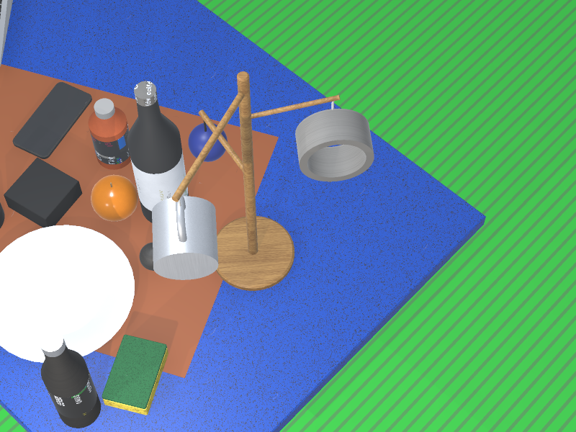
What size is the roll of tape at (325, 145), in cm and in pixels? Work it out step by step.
True size ≈ 9.4 cm
Edge pixels: (297, 150), (371, 139)
Size in pixels = √((371 − 297)² + (150 − 139)²) = 75 px
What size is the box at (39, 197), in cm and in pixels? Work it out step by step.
True size ≈ 9.1 cm
Edge pixels: (24, 216), (62, 171)
Size in pixels = √((62 − 24)² + (216 − 171)²) = 59 px
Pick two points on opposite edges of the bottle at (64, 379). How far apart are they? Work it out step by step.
True size ≈ 5.7 cm
Edge pixels: (46, 386), (88, 370)
Size in pixels = √((88 − 46)² + (386 − 370)²) = 45 px
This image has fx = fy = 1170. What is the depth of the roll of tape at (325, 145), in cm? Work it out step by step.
Distance = focal length × true size ÷ size in pixels = 1170 × 9.4 ÷ 75 = 146.6 cm
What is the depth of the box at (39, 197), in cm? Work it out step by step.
Distance = focal length × true size ÷ size in pixels = 1170 × 9.1 ÷ 59 = 180.5 cm
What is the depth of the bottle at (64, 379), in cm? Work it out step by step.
Distance = focal length × true size ÷ size in pixels = 1170 × 5.7 ÷ 45 = 148.2 cm
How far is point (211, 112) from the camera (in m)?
1.93
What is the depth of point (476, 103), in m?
2.90
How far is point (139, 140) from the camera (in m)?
1.65
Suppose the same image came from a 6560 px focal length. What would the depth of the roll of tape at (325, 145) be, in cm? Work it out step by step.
Distance = focal length × true size ÷ size in pixels = 6560 × 9.4 ÷ 75 = 822.2 cm
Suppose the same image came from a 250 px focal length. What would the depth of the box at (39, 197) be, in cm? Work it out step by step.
Distance = focal length × true size ÷ size in pixels = 250 × 9.1 ÷ 59 = 38.6 cm
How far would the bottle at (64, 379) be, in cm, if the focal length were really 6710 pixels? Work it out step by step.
Distance = focal length × true size ÷ size in pixels = 6710 × 5.7 ÷ 45 = 849.9 cm
